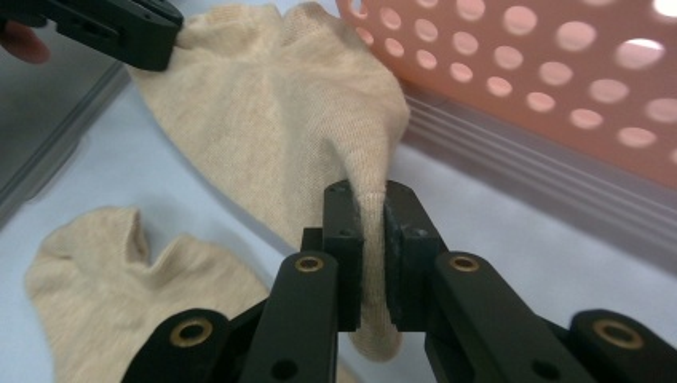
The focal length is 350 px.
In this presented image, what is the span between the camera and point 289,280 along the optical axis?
0.064 m

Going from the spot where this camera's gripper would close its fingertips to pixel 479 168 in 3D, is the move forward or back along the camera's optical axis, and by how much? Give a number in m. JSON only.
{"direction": "forward", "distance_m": 0.030}

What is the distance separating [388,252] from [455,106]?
0.095m

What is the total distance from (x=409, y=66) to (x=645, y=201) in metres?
0.103

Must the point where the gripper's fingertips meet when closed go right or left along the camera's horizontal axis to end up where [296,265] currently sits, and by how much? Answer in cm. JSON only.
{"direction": "left", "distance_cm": 1.7}

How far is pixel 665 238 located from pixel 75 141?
0.907 feet

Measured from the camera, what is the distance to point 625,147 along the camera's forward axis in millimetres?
118

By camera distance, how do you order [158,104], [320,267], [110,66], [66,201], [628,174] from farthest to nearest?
[110,66]
[66,201]
[158,104]
[628,174]
[320,267]

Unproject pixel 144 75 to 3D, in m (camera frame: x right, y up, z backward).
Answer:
(-0.087, 0.053, -0.155)

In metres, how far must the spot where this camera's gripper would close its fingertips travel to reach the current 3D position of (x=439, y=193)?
0.045

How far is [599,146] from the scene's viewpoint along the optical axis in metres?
0.124

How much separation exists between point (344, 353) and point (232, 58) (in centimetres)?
13.1

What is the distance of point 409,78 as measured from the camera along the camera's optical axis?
15.8 centimetres

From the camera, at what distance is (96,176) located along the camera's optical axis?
0.605 feet

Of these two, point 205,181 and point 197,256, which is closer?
point 197,256

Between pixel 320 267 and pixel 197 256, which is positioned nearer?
pixel 320 267

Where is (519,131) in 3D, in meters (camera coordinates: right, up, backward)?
(0.076, 0.025, -0.144)

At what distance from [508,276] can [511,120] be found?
0.205 feet

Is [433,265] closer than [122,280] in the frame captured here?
Yes

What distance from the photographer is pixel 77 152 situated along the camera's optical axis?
193 mm

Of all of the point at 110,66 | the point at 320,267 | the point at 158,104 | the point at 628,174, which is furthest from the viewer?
the point at 110,66

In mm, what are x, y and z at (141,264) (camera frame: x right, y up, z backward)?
(-78, -29, -137)

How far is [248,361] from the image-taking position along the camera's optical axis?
0.049 m

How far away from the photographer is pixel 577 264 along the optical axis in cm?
12.2

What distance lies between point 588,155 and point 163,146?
196 millimetres

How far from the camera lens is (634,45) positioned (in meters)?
0.087

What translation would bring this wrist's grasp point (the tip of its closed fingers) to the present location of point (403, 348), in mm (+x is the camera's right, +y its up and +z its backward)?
(15, -48, -11)
